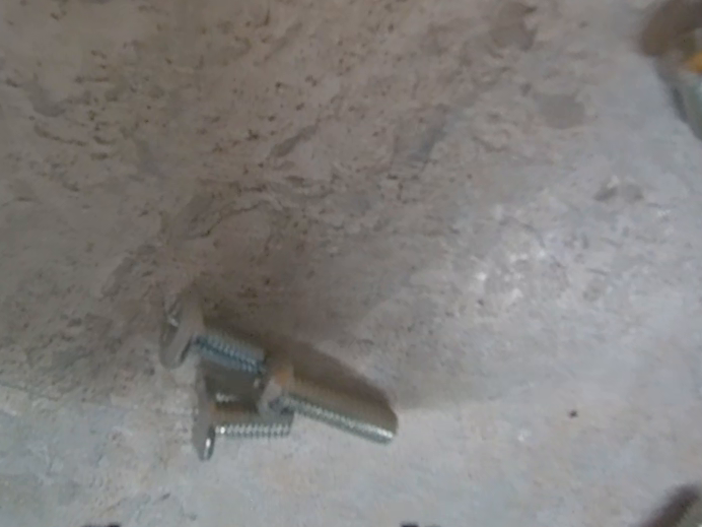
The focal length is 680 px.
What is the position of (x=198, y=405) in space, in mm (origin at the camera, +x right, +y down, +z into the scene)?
(-26, 21, 113)

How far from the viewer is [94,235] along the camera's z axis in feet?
0.33

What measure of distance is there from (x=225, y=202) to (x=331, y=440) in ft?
0.14

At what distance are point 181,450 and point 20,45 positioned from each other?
0.07 metres

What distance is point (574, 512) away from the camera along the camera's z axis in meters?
0.13

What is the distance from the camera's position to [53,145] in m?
0.09

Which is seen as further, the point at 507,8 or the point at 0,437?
the point at 0,437

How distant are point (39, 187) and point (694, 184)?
93 millimetres

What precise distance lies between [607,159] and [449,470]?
0.05 m

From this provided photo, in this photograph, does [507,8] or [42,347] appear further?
[42,347]

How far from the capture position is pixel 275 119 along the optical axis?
92 millimetres

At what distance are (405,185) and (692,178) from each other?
3.9 cm

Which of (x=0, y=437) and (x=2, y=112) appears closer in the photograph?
(x=2, y=112)

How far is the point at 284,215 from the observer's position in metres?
0.10

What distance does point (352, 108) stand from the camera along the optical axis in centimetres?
9.2

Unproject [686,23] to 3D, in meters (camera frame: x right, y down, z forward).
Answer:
(0.042, -0.029, 0.088)

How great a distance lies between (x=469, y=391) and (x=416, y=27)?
2.16 inches

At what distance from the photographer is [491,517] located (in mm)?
126

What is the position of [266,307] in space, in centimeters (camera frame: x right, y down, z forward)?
(-1.4, 0.6, 10.6)

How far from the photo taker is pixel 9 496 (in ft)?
0.40

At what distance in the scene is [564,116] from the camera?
0.307 ft
